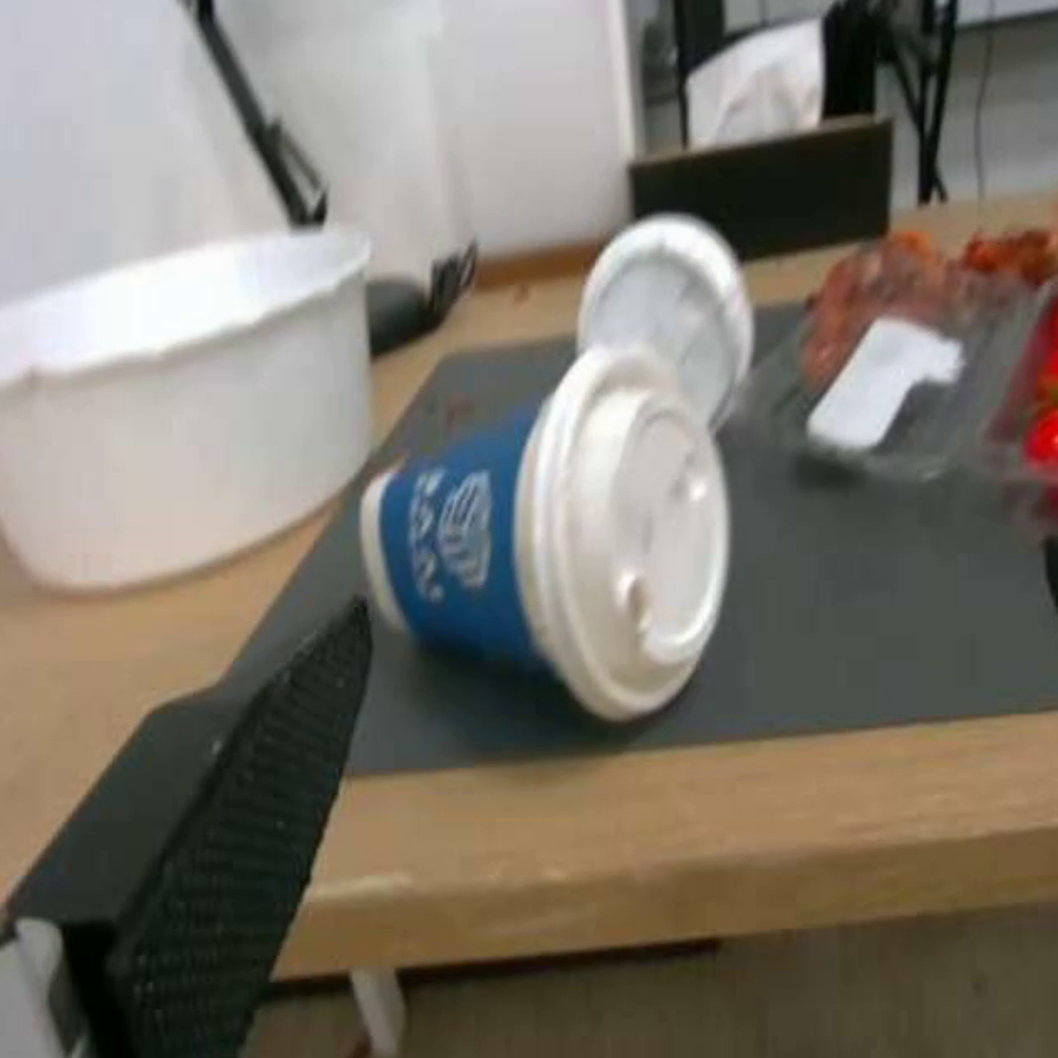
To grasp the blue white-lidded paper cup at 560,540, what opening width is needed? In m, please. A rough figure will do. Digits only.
0.12
